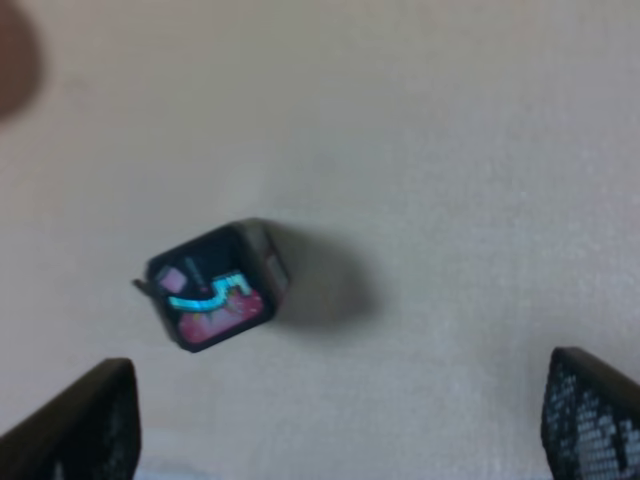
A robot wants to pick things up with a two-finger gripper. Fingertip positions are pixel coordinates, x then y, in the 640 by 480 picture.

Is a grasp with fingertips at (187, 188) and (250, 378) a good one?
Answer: Yes

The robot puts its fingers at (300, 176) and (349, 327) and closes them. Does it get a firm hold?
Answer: No

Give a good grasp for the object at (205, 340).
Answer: [[152, 315], [294, 249]]

